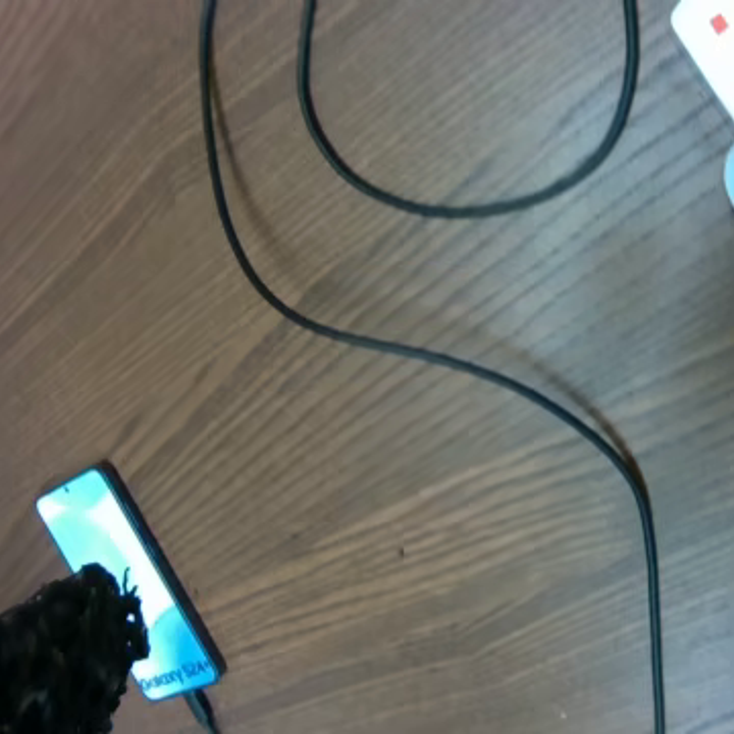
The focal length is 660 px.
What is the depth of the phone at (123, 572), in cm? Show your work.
True span ≈ 15.6 cm
Edge pixels: (70, 479), (190, 690)
Apparent span = √((190 − 70)² + (690 − 479)²) = 243 px
Depth = focal length × true span ÷ apparent span = 660 × 15.6 ÷ 243 = 42.4 cm
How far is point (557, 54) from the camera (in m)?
0.276
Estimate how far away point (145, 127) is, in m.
0.349
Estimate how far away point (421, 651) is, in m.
0.370
